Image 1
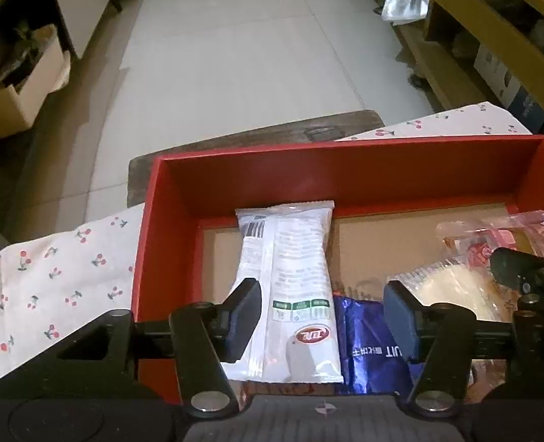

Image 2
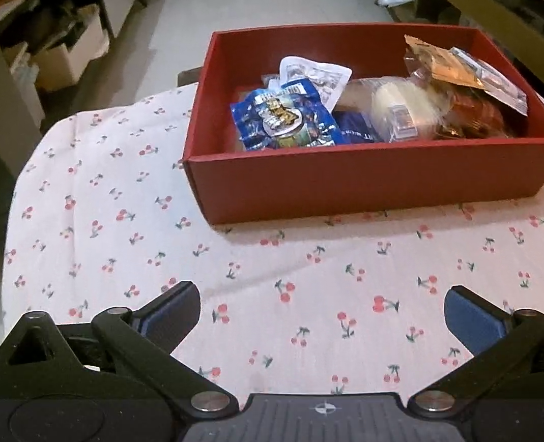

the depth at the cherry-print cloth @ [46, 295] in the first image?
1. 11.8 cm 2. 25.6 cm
2
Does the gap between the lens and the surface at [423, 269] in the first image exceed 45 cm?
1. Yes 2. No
2
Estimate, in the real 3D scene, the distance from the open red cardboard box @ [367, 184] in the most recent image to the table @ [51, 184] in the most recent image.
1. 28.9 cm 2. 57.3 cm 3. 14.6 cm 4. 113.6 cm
1
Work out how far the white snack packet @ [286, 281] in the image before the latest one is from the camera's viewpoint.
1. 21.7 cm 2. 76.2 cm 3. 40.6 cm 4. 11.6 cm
1
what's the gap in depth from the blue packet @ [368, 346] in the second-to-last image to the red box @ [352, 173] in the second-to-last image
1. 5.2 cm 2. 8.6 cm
1
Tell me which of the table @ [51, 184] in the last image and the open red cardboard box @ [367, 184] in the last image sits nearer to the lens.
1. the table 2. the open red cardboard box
2
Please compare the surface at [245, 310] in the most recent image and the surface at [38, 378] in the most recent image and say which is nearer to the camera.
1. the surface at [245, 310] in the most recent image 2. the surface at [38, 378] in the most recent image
2
